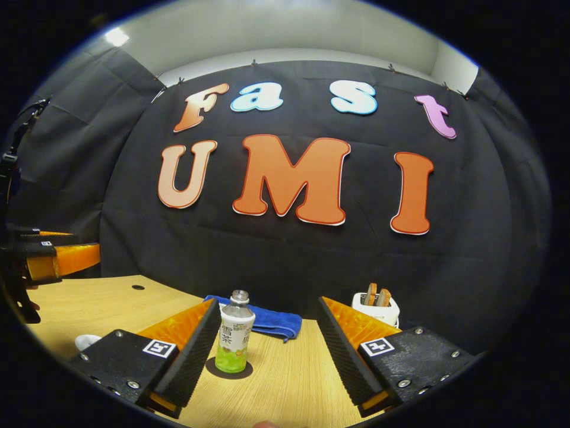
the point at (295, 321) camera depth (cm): 45.6
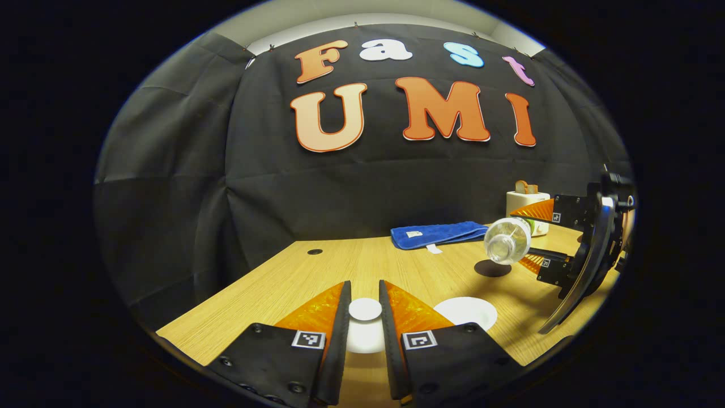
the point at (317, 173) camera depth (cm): 68.6
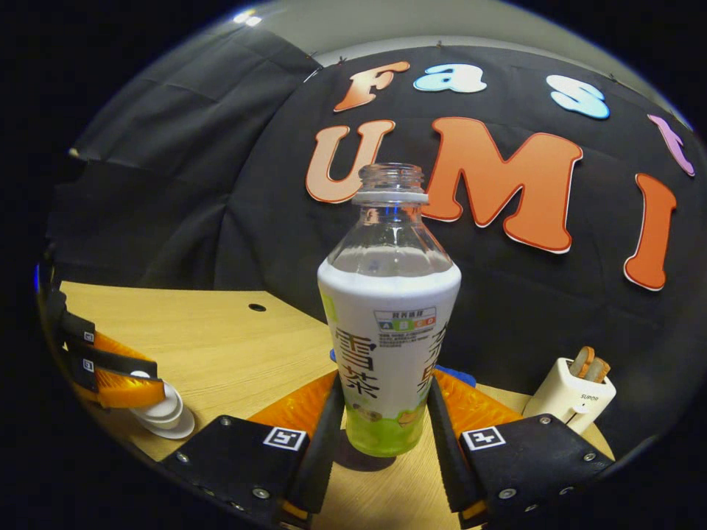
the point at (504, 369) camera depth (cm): 36.4
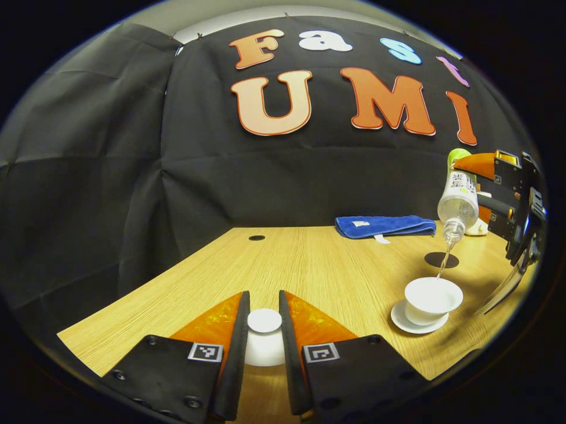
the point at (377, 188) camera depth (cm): 64.7
